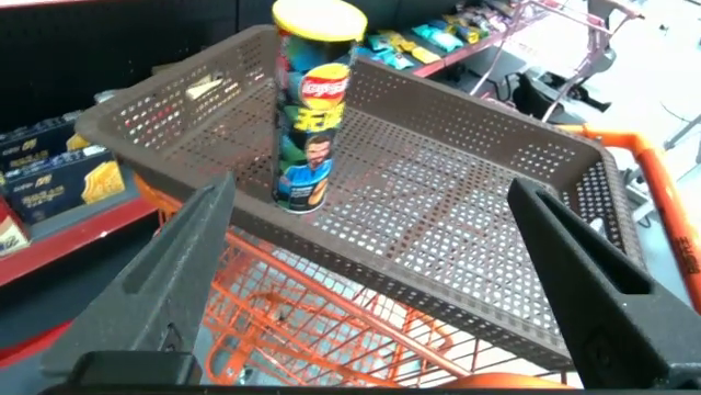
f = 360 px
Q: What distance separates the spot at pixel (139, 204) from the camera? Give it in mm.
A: 717 mm
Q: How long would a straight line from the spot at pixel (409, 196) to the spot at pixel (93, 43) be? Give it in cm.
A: 71.5 cm
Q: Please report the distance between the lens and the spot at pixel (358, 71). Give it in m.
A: 0.554 m
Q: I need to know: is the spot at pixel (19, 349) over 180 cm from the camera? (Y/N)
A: N
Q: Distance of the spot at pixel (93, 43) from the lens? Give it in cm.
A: 73.2 cm
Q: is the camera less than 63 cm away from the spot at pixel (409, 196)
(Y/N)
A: Y
